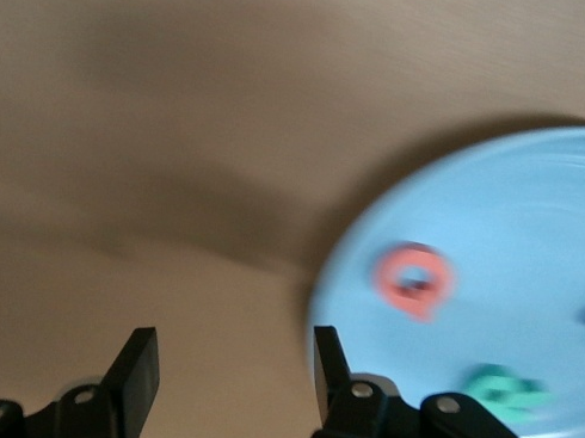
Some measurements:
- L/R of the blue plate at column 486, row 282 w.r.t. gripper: Right.
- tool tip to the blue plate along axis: 5 cm.
